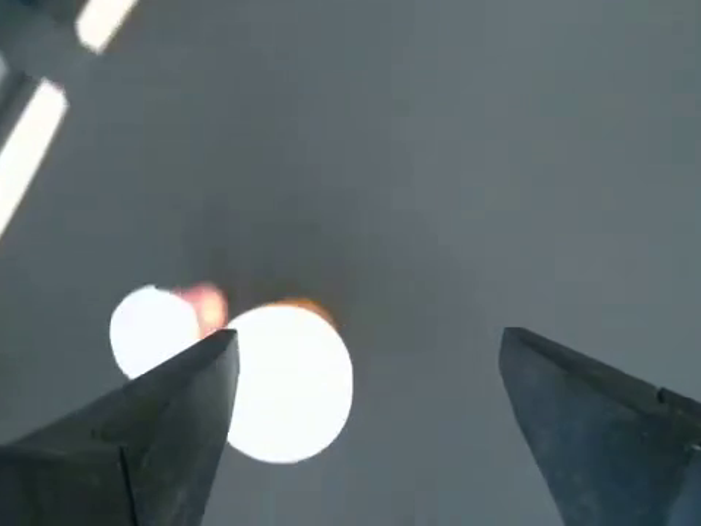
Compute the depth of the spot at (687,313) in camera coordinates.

22 cm

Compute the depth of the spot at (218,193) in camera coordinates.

21 cm

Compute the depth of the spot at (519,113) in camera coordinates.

21 cm

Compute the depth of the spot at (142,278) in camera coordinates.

21 cm

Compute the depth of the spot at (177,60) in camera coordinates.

21 cm

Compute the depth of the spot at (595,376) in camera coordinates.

8 cm

